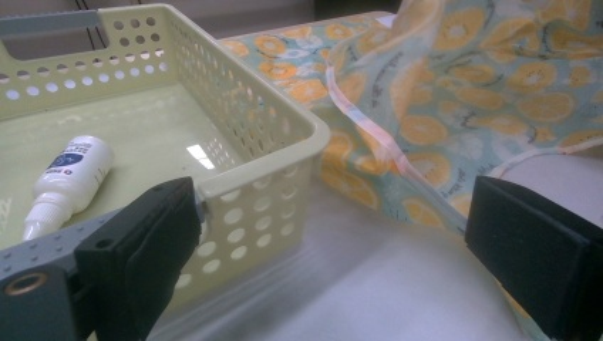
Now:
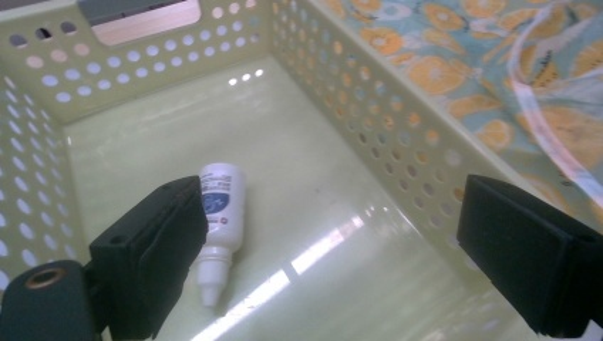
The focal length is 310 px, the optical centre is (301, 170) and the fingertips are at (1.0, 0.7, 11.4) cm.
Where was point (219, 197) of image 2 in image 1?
[71, 156]
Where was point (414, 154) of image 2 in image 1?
[262, 130]
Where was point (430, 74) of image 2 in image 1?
[306, 92]
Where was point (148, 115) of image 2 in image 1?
[55, 122]
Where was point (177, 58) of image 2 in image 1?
[87, 78]
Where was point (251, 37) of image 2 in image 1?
[159, 66]
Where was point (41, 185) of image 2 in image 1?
out of view
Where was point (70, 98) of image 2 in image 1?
out of view
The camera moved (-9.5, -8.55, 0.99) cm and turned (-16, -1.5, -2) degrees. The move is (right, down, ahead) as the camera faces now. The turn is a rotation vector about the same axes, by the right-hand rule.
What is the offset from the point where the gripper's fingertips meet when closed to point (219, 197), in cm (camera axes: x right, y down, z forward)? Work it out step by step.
Match in image 1: (71, 156)
Lens distortion: small
Without the rotation = (71, 156) rotated by (16, 1.5, 2) degrees = (73, 59)
Disparity in x = 73 - 219 = -146 px
Pixels from centre = 73 - 301 = -228 px
Depth = (focal length · move right - pixels from centre · move ahead) / disparity = (310 · (-9.5) - (-228) · 0.99) / (-146) = (-2945 - (-225.72)) / (-146) = -2719.28 / (-146) = 18.6 cm
Right of the camera = (x - centre x) · depth / focal length = (219 - 301) · 18.6 / 310 = -4.9 cm
Down from the camera = (y - centre y) · depth / focal length = (197 - 170) · 18.6 / 310 = 1.6 cm
From the fingertips = (right, down, depth) - fingertips = (-4.9, 1.6, 18.6) - (1.0, 0.7, 11.4) = (-5.9, 0.9, 7.2) cm
Would closing now pinch that exact spot? no
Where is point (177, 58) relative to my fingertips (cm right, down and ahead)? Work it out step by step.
Match in image 1: (87, 78)
Lens distortion: small
Without the rotation = (87, 78) rotated by (16, 1.5, 2) degrees = (76, -33)
Disparity in x = 76 - 177 = -101 px
Pixels from centre = 76 - 301 = -225 px
Depth = (focal length · move right - pixels from centre · move ahead) / disparity = (310 · (-9.5) - (-225) · 0.99) / (-101) = (-2945 - (-222.75)) / (-101) = -2722.25 / (-101) = 27.0 cm
Right of the camera ≈ -10.9 cm
Down from the camera ≈ -9.8 cm
From the fingertips = (right, down, depth) - fingertips = (-10.9, -9.8, 27.0) - (1.0, 0.7, 11.4) = (-11.9, -10.5, 15.6) cm
Would closing now pinch that exact spot? no
